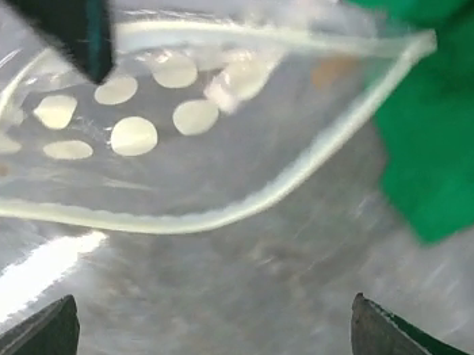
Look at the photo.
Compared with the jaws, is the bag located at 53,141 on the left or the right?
Left.
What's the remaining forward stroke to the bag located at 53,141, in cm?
24.1 cm.
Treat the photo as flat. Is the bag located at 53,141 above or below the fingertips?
Above.
